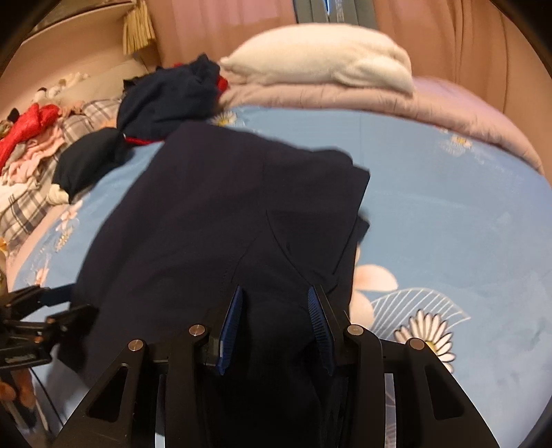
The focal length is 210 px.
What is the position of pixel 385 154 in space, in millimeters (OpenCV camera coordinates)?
(145, -109, 243)

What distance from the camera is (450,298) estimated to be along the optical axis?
0.112 meters

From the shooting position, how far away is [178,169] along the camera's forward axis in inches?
6.39

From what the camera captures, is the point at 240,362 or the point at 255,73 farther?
the point at 255,73

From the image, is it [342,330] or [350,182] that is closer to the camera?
[342,330]

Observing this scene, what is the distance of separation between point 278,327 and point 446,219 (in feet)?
0.595

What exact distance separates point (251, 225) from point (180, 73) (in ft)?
1.600

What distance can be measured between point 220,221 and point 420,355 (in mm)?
131

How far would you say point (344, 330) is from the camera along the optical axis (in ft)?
0.245

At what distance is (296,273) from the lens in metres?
0.119

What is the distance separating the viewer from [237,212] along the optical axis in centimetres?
13.8

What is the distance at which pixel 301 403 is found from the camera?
0.081 metres

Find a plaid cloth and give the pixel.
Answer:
(31, 203)

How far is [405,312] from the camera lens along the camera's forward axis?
0.115m

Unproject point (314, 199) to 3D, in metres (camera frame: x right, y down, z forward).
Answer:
(0.026, -0.025, 0.140)

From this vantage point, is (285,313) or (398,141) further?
(398,141)

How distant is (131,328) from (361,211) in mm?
198

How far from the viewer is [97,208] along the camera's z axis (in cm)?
28.5
